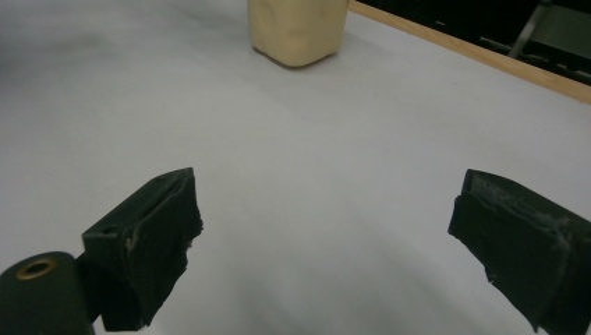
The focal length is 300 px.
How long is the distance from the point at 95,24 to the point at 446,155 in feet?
1.354

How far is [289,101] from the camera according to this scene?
278 millimetres

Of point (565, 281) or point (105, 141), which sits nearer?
point (565, 281)

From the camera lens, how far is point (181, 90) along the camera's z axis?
0.280m

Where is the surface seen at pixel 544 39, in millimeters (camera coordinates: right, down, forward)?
(1099, -561, 1326)

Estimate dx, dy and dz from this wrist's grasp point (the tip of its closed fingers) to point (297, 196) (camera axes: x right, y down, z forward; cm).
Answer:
(-0.7, 1.3, 9.2)

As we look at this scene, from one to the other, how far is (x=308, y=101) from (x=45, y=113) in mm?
220

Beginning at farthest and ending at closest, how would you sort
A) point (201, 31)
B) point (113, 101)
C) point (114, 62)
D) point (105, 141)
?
point (201, 31), point (114, 62), point (113, 101), point (105, 141)

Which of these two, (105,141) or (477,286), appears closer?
(477,286)

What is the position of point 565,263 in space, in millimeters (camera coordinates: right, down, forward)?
(51, 18, 57)

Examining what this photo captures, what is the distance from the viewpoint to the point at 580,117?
28.9 cm

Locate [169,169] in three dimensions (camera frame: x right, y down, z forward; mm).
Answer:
(-89, 2, 213)

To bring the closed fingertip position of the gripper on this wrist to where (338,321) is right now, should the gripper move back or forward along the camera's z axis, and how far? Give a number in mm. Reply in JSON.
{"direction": "forward", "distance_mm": 40}

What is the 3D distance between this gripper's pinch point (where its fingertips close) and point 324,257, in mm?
78

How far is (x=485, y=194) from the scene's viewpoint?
0.249ft

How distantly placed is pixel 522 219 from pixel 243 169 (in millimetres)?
175

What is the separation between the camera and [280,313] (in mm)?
153

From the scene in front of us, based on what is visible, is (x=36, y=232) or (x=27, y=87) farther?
(x=27, y=87)

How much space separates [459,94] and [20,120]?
0.392 metres

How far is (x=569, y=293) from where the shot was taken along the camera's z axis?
0.058 m

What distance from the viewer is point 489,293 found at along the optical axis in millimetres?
166

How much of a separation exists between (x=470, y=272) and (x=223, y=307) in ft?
0.457

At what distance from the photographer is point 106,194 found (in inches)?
7.71

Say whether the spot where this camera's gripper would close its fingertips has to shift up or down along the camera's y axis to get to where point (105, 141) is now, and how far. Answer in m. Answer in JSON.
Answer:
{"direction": "up", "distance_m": 0.026}

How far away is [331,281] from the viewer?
0.166 m

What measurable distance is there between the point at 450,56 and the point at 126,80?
1.177ft

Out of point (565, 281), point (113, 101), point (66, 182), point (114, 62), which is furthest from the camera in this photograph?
point (114, 62)
